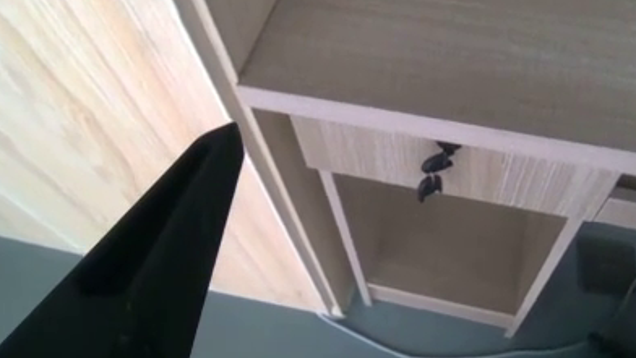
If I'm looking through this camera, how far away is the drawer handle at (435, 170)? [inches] Around 16.4 inches.
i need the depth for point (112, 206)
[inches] 27.9 inches from the camera.
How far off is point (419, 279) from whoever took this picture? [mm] Looks like 890 millimeters.
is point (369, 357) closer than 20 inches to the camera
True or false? False.
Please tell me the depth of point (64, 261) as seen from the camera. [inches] Approximately 45.5 inches.
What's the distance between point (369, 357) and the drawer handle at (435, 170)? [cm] 62.6 centimeters or so.
